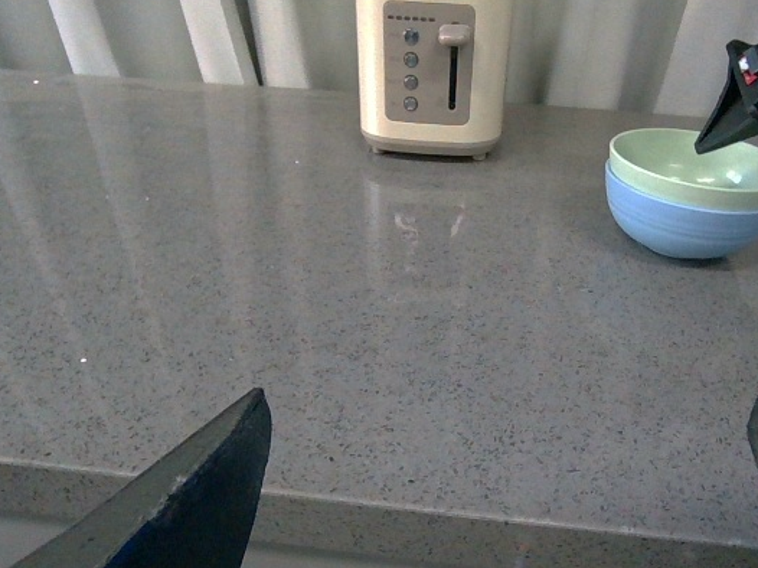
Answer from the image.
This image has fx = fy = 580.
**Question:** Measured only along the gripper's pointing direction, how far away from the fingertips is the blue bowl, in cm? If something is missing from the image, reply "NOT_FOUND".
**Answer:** Estimated 29.5 centimeters.

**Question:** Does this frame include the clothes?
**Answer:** no

